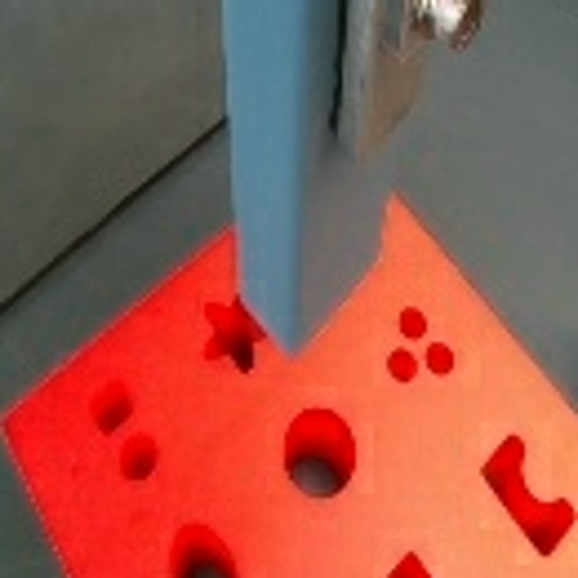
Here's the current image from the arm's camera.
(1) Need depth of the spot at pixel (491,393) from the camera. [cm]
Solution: roughly 35.8 cm
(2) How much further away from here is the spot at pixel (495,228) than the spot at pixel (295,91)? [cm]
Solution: roughly 32.3 cm
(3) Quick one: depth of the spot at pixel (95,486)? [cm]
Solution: roughly 33.1 cm
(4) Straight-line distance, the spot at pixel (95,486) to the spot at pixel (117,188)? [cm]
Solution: roughly 16.7 cm
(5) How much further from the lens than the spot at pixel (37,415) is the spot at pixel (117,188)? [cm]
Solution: roughly 10.4 cm
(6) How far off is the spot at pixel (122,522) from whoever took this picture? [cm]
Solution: roughly 32.6 cm
